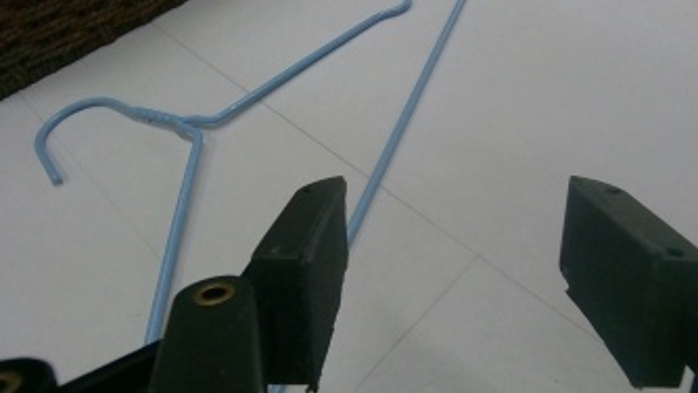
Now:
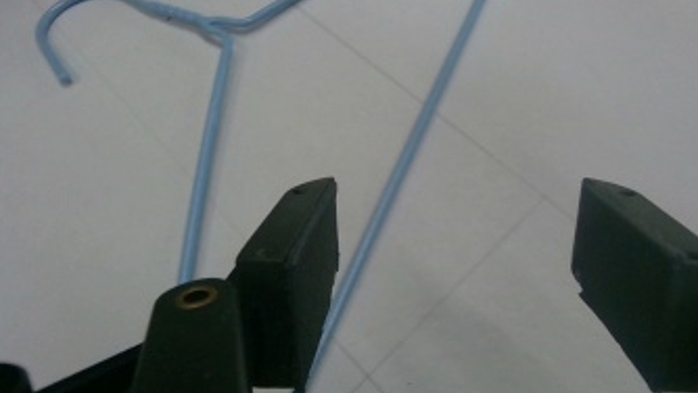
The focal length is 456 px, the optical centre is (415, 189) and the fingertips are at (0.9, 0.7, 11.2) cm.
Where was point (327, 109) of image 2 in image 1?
[284, 190]
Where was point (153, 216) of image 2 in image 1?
[125, 296]
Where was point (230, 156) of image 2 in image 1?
[196, 237]
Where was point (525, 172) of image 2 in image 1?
[461, 233]
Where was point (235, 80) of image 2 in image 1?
[204, 170]
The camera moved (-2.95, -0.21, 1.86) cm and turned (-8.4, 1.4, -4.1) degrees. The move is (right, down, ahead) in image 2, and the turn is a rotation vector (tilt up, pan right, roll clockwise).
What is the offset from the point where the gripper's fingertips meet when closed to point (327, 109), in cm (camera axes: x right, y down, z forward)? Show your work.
Same point in image 1: (284, 190)
Lens distortion: small
Without the rotation = (284, 190) rotated by (8.4, -1.4, 4.1) degrees = (273, 112)
Parallax in x = 273 - 327 = -54 px
Pixels from centre = 273 - 415 = -142 px
Depth = (focal length * move right - pixels from centre * move ahead) / parallax = (456 * (-2.95) - (-142) * 1.86) / (-54) = (-1345.2 - (-264.12)) / (-54) = -1081.08 / (-54) = 20.0 cm
Right of the camera = (x - centre x) * depth / focal length = (327 - 415) * 20.0 / 456 = -3.9 cm
Down from the camera = (y - centre y) * depth / focal length = (109 - 189) * 20.0 / 456 = -3.5 cm
Offset = (right, down, depth) - fingertips = (-3.9, -3.5, 20.0) - (0.9, 0.7, 11.2) = (-4.8, -4.2, 8.8) cm
Is that point where the fingertips would close? no
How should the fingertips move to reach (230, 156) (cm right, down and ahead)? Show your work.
Same point in image 1: (196, 237)
Lens distortion: small
Without the rotation = (196, 237) rotated by (8.4, -1.4, 4.1) degrees = (182, 154)
Parallax in x = 182 - 230 = -48 px
Pixels from centre = 182 - 415 = -233 px
Depth = (focal length * move right - pixels from centre * move ahead) / parallax = (456 * (-2.95) - (-233) * 1.86) / (-48) = (-1345.2 - (-433.38)) / (-48) = -911.82 / (-48) = 19.0 cm
Right of the camera = (x - centre x) * depth / focal length = (230 - 415) * 19.0 / 456 = -7.7 cm
Down from the camera = (y - centre y) * depth / focal length = (156 - 189) * 19.0 / 456 = -1.4 cm
Offset = (right, down, depth) - fingertips = (-7.7, -1.4, 19.0) - (0.9, 0.7, 11.2) = (-8.6, -2.1, 7.8) cm
Is that point where the fingertips would close? no
